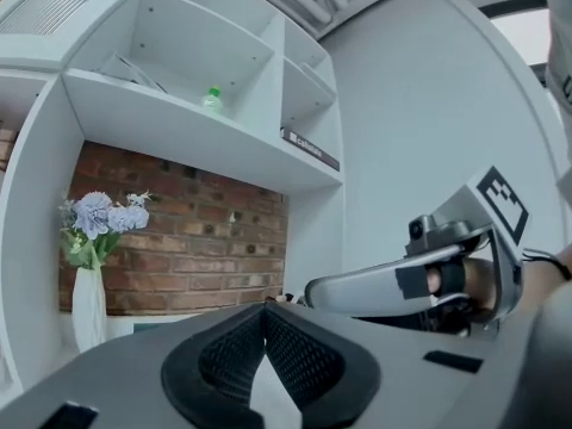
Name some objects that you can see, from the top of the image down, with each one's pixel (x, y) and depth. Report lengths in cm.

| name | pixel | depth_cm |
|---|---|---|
| green plastic bottle | [212, 101] | 42.3 |
| black book | [288, 135] | 38.8 |

